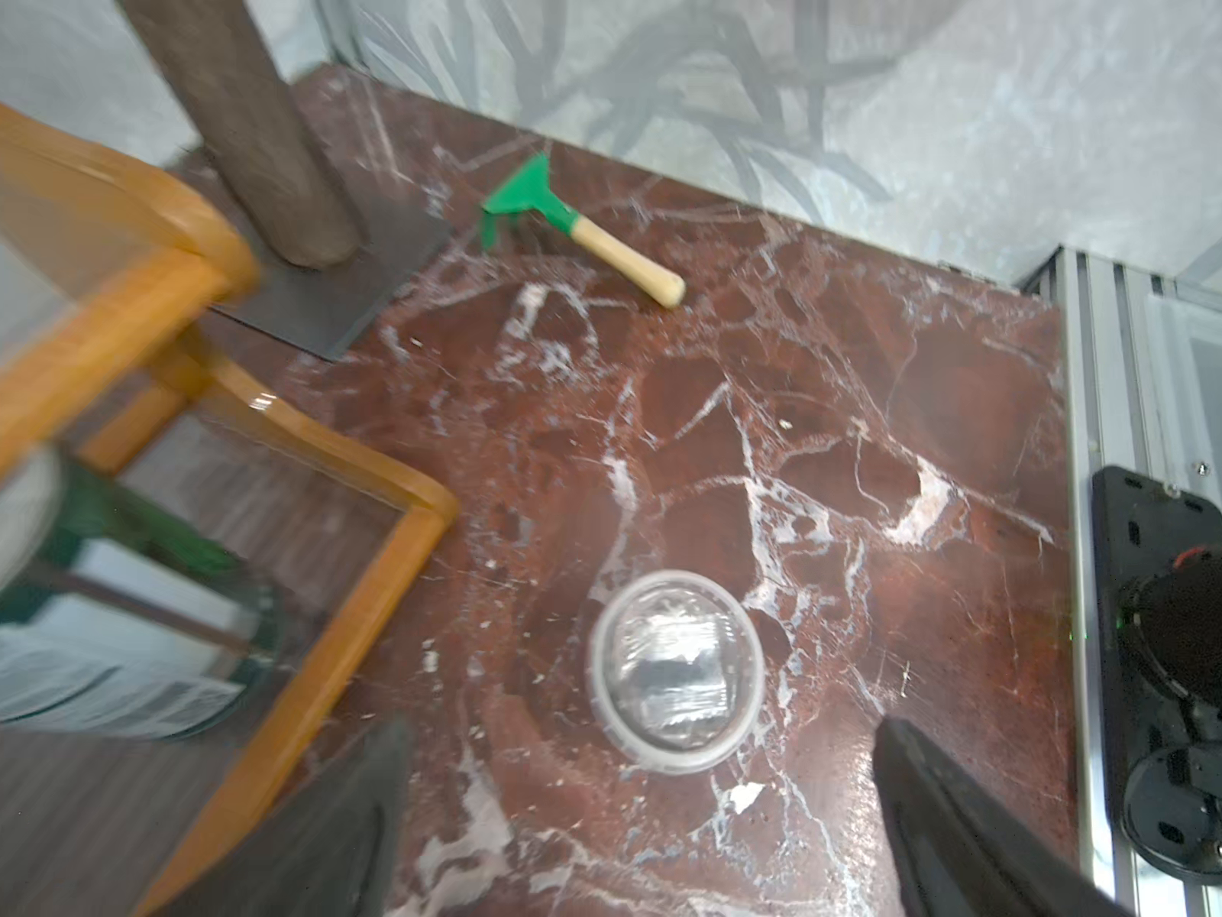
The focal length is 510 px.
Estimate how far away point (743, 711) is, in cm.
19.3
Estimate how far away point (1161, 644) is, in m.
0.256
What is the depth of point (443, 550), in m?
0.279
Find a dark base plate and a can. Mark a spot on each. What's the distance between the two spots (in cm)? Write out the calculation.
Dark base plate: pixel (305, 307), depth ≈ 35.0 cm
Can: pixel (86, 619), depth ≈ 14.9 cm
Offset across the image ≈ 15.4 cm
Depth offset = 35.0 − 14.9 = 20.1 cm
Straight-line distance = √(offset across the image² + depth offset²) = √(15.4² + 20.1²) = 25.3 cm
